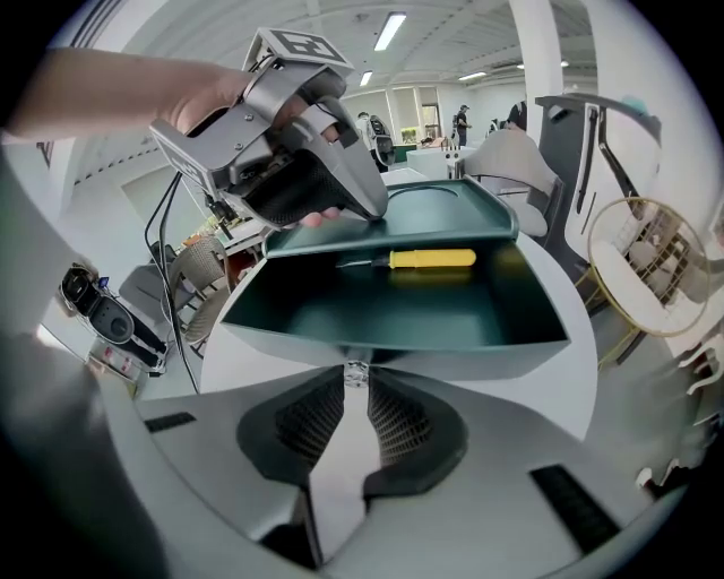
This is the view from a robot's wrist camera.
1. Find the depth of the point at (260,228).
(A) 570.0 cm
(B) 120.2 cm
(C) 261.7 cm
(B)
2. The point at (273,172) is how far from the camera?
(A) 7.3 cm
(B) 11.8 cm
(B)
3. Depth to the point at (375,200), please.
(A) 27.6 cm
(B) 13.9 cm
(B)
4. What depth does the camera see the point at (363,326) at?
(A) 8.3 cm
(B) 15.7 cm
(B)
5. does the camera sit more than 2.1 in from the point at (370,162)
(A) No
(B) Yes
(B)
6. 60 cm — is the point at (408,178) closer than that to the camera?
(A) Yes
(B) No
(B)
